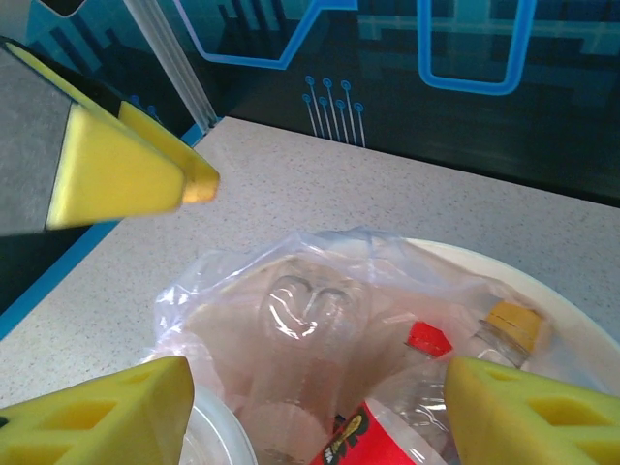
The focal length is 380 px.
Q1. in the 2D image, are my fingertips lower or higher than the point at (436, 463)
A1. Higher.

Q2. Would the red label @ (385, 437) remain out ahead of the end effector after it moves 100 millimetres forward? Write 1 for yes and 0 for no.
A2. 0

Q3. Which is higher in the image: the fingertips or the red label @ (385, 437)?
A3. The fingertips.

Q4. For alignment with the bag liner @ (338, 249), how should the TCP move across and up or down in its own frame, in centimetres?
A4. Right by 1.3 centimetres; down by 2.7 centimetres.

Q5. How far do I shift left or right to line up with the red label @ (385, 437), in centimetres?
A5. Right by 3.3 centimetres.

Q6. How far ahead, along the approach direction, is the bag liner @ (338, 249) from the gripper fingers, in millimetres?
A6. Approximately 116 millimetres.

